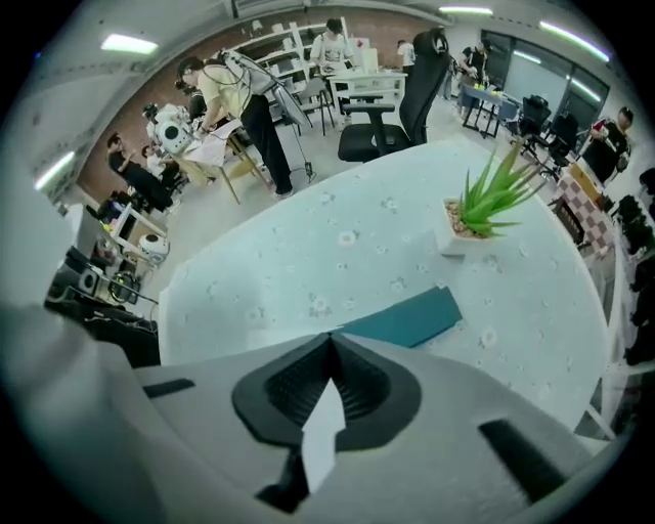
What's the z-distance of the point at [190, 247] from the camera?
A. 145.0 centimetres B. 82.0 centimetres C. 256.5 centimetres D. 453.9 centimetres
A. 145.0 centimetres
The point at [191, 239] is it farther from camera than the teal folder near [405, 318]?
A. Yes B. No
A. Yes
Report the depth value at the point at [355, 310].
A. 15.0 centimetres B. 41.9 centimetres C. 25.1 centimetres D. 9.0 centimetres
A. 15.0 centimetres
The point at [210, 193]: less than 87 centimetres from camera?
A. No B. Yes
A. No
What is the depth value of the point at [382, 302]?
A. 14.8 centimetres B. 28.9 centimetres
A. 14.8 centimetres
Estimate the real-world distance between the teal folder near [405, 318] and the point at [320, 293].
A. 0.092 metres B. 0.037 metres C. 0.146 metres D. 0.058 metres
A. 0.092 metres
